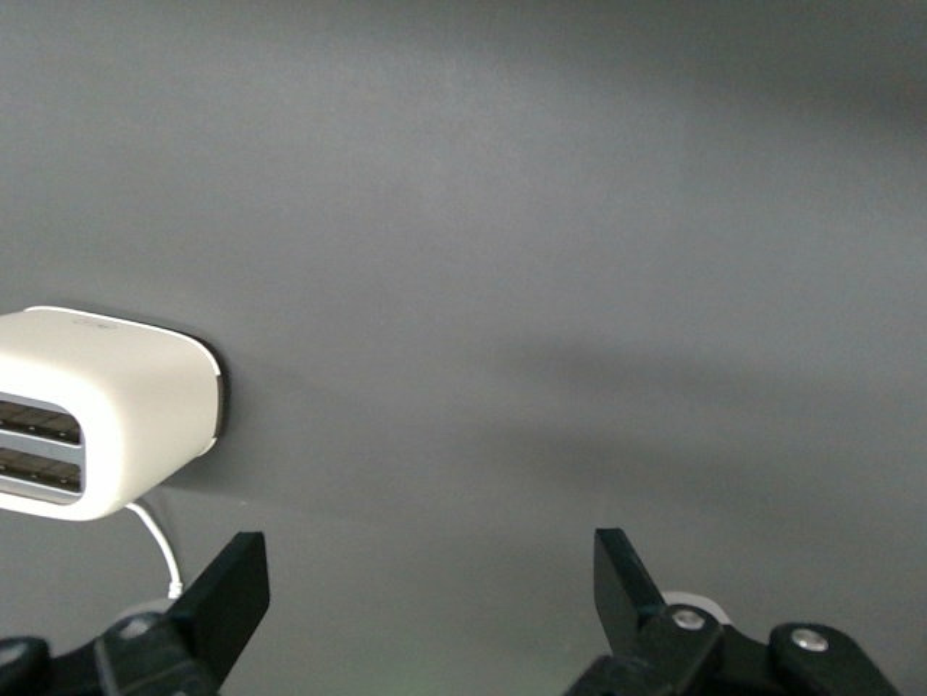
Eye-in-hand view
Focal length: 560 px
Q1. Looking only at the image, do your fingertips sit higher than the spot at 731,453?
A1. No.

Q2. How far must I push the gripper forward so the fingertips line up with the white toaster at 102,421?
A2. Still 26.0 cm.

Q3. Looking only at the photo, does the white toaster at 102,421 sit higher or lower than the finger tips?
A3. The white toaster at 102,421 is higher in the photo.

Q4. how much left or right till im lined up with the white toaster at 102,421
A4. About 26.9 cm left.

